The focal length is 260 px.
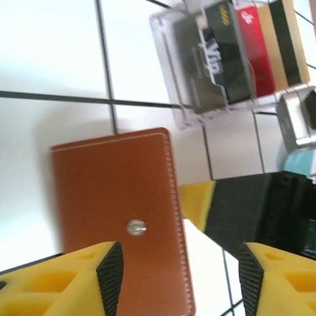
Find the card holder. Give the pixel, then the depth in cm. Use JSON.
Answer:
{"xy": [115, 191], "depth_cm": 14.9}

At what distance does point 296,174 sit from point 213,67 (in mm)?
121

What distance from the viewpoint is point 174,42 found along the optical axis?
0.794 feet

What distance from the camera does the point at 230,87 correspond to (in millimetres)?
223

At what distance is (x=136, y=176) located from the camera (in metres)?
0.146

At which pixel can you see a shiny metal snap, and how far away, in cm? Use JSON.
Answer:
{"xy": [137, 228], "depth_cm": 14.4}

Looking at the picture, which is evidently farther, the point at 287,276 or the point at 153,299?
the point at 153,299

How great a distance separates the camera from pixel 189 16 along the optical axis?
0.233m

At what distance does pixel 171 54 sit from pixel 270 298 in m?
0.222

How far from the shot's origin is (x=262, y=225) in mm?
156

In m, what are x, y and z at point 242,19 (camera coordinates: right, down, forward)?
(0.078, -0.128, 0.234)

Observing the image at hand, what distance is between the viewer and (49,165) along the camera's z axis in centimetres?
16.7

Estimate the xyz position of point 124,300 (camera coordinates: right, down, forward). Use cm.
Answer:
(-1.8, 7.9, 14.5)

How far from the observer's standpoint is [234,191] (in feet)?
0.531

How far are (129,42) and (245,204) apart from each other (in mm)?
159

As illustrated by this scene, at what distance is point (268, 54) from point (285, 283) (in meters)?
0.238

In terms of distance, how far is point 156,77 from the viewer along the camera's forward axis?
23.1 centimetres

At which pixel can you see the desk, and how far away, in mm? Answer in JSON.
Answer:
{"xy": [27, 46], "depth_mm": 169}

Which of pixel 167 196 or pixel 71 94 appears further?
pixel 71 94

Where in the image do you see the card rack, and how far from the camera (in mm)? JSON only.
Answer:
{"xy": [188, 109], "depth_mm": 243}
